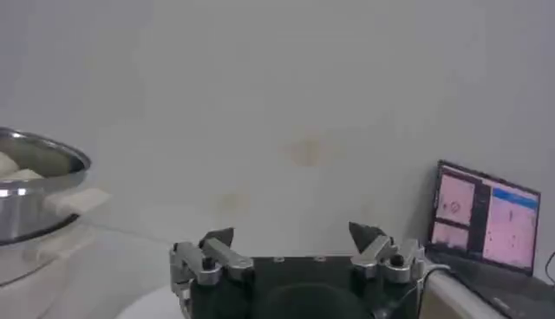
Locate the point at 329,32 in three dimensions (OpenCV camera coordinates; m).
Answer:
(0.122, -0.323, 0.694)

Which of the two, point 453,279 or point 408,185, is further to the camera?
point 408,185

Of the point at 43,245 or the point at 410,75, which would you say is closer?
the point at 43,245

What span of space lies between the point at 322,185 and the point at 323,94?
0.788ft

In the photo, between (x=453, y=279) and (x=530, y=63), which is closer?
(x=453, y=279)

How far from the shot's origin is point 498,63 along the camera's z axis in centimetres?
76.3

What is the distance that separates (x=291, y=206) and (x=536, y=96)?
76.7 centimetres

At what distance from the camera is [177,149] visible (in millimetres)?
701

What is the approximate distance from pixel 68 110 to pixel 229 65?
0.393m

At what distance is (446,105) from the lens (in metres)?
0.765

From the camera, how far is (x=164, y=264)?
0.622 metres

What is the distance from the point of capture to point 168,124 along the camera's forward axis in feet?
2.258

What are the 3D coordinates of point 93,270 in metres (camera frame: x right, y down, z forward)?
(-0.356, 0.205, 0.534)

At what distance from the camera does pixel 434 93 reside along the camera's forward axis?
75.5 centimetres

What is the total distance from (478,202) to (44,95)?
115.0 cm

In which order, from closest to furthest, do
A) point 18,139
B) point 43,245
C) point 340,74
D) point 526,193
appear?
point 43,245 → point 18,139 → point 340,74 → point 526,193

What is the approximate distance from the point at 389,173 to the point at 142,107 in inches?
26.06

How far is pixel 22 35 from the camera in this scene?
0.620 meters

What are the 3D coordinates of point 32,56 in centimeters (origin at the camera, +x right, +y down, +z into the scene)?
(-55.6, -24.0, 62.9)

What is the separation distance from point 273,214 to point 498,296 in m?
0.524

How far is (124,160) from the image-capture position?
69.0 cm

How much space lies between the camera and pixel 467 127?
0.786 m

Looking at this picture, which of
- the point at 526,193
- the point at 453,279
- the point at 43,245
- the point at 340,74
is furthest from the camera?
the point at 526,193
